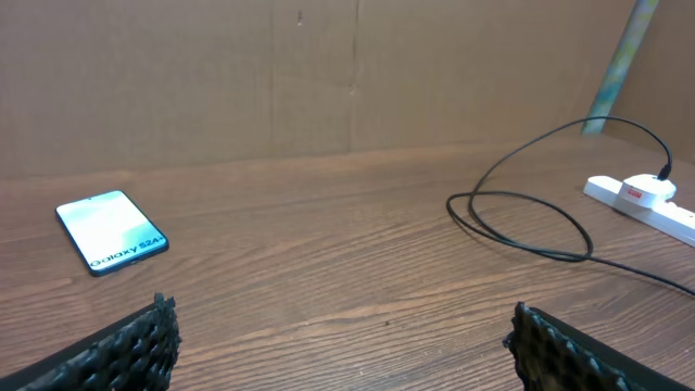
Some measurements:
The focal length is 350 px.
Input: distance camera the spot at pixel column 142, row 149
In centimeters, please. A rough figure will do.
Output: It's 54 cm away.
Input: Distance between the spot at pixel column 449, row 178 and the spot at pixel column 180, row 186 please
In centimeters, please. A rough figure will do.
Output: The distance is about 42 cm.
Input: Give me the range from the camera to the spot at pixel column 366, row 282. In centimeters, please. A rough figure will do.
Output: Close to 36 cm.
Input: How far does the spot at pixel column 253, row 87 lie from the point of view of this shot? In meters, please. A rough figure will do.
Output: Approximately 0.56 m.
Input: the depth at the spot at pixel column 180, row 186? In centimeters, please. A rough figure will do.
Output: The camera is 51 cm from the spot at pixel column 180, row 186.
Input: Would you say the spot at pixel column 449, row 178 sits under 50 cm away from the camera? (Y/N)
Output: N
